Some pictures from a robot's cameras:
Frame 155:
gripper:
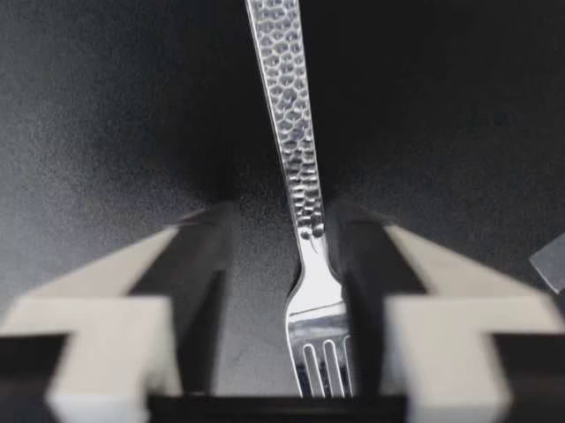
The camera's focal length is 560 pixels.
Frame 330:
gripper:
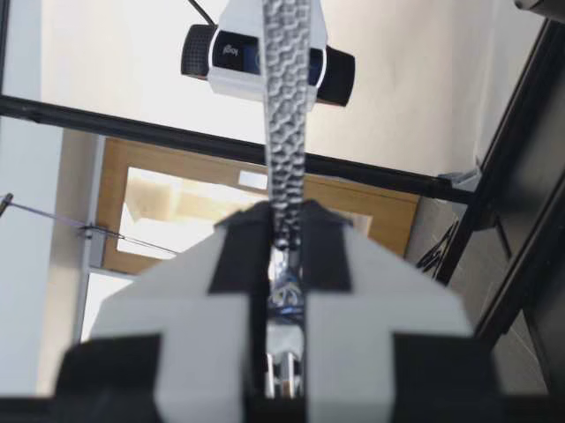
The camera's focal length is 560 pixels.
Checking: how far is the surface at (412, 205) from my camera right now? 380.3 cm
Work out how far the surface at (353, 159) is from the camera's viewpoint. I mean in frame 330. 71.7 cm
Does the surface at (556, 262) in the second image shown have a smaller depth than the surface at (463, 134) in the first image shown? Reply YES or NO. NO
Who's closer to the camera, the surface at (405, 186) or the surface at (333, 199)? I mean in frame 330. the surface at (405, 186)
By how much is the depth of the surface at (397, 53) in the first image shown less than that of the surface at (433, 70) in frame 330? 54.7 cm
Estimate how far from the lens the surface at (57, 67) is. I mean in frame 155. 14.4 cm
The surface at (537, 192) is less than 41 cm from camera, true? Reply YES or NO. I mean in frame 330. NO
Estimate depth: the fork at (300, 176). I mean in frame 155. 16.0 cm
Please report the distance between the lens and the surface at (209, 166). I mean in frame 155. 15.9 cm
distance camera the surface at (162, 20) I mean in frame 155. 14.1 cm
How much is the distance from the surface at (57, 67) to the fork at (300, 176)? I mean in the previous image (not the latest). 7.0 cm
